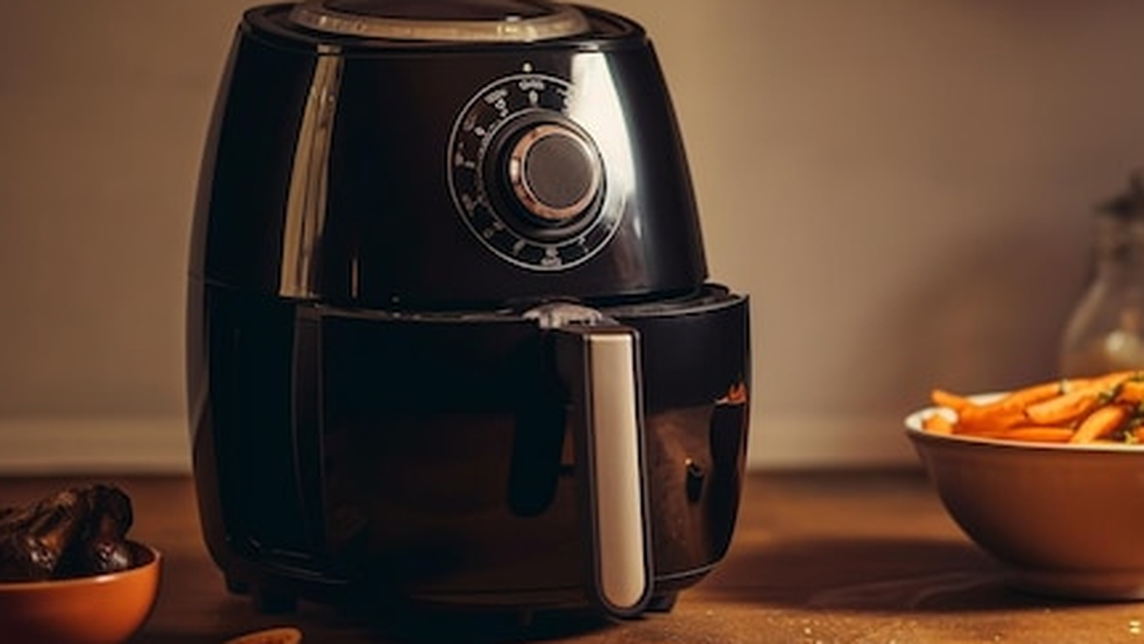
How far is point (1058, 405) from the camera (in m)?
1.355
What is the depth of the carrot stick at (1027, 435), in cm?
134.2
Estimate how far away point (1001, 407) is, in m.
1.380
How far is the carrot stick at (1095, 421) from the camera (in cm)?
133.3
